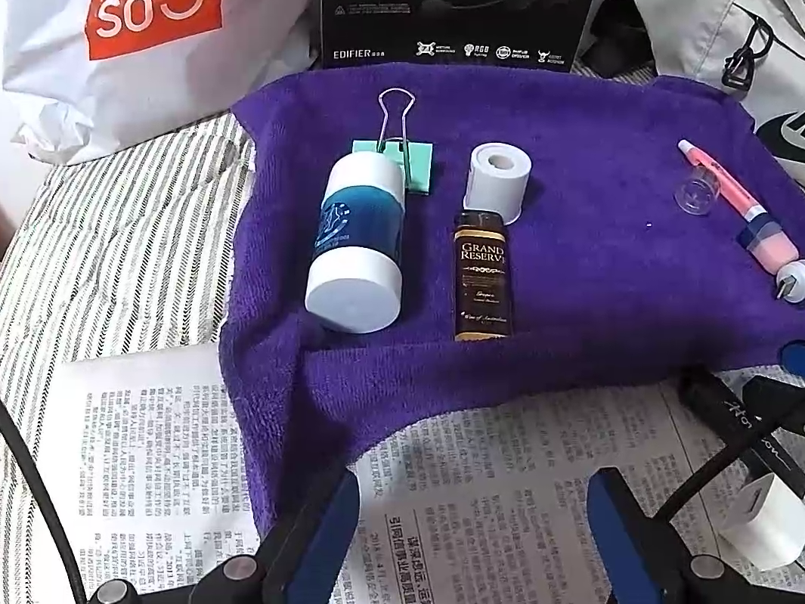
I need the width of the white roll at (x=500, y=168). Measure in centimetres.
My estimate is 2.7 cm.
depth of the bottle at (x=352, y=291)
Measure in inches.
6.2 in or so.
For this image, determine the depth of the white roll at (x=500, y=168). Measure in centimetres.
It's about 21.2 cm away.
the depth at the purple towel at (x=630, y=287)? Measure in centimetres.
Around 21.5 cm.
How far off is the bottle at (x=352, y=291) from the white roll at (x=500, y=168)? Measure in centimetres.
I'd say 10.4 cm.
